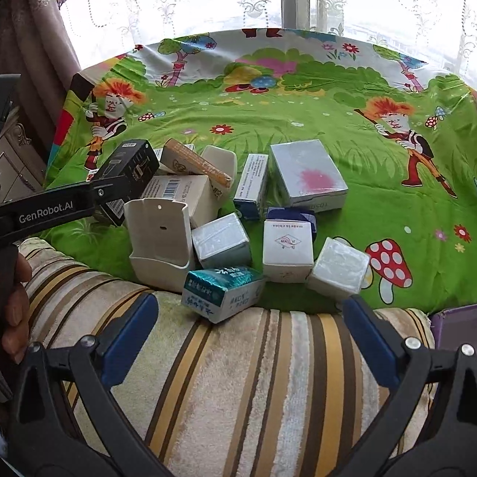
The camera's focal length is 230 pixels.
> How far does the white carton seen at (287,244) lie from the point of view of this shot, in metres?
I'd say 0.180 metres.
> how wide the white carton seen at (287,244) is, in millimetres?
About 40 millimetres.
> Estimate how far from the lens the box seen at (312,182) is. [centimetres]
Approximately 22.3 centimetres.
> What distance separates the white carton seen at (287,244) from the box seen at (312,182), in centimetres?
Around 8.0 centimetres, point to point.
